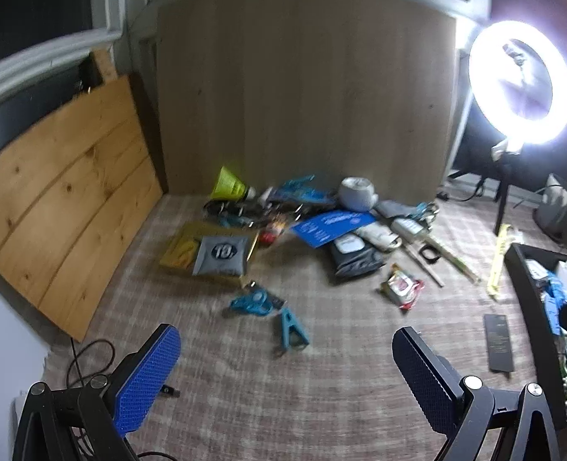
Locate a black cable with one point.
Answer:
(89,358)

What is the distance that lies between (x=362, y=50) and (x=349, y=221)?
287 millimetres

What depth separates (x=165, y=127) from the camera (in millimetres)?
428

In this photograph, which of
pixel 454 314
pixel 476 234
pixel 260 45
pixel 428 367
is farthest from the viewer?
pixel 476 234

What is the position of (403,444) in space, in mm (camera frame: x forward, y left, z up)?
(177, -127, -221)

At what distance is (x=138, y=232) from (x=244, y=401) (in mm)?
346

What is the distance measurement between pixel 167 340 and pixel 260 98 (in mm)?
402

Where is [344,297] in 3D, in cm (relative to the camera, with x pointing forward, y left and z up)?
(32.3, -8.0, -8.6)

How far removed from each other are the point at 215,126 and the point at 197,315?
315 millimetres

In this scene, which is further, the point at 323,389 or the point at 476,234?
the point at 476,234

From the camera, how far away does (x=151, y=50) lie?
0.379 meters

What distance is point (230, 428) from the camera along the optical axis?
20.4 cm

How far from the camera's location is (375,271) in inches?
13.88

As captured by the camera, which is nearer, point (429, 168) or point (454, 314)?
point (454, 314)

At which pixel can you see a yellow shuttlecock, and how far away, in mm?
(229,183), 451 mm

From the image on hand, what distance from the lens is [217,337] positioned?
28.3 centimetres

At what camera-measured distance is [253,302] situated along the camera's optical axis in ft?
0.974

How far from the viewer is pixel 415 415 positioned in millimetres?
200

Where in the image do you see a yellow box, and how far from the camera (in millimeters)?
(183,249), 357 millimeters

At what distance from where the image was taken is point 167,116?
41.6 cm
